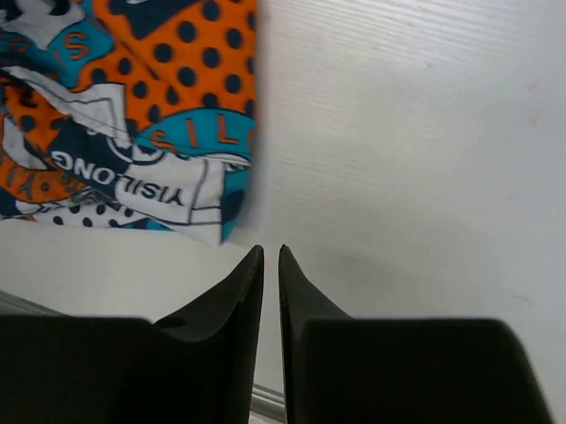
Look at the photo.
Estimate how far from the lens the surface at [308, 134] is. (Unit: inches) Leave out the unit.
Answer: 10.7
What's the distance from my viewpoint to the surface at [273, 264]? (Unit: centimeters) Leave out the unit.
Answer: 12.1
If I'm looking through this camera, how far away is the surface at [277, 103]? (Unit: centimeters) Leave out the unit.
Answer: 26.9
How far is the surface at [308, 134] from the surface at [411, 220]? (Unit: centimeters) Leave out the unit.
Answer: 9.8
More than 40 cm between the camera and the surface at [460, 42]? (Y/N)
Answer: N
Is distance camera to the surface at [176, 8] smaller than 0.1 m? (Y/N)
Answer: N
